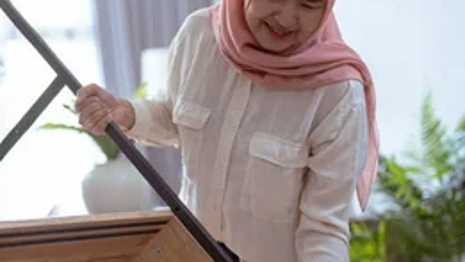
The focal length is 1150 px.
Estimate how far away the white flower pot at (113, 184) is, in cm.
239.8
